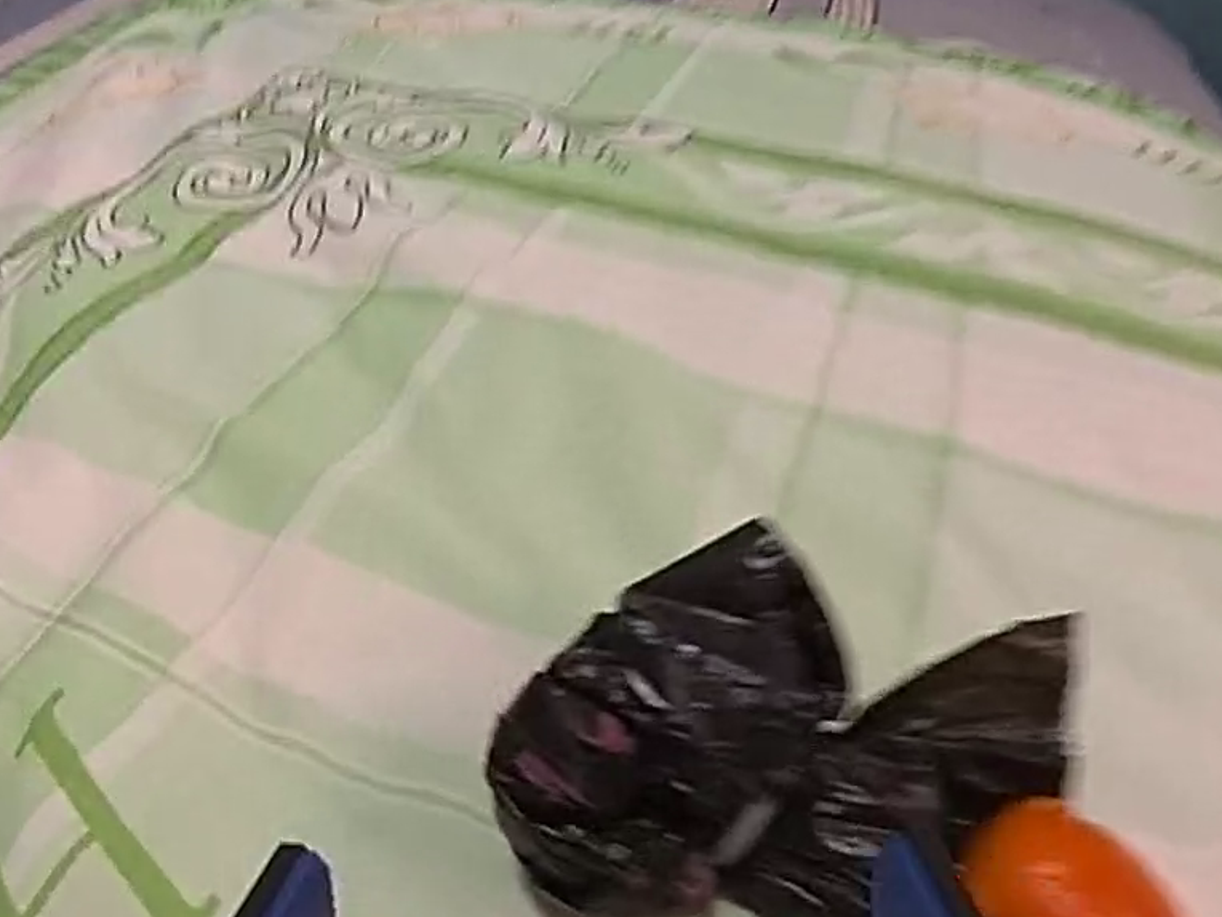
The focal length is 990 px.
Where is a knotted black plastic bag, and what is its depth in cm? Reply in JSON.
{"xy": [685, 757], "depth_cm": 17.1}
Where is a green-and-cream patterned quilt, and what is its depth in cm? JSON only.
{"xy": [117, 496], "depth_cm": 26.8}
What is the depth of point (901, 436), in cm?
29.7
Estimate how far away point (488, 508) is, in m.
0.271
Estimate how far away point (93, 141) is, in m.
0.445
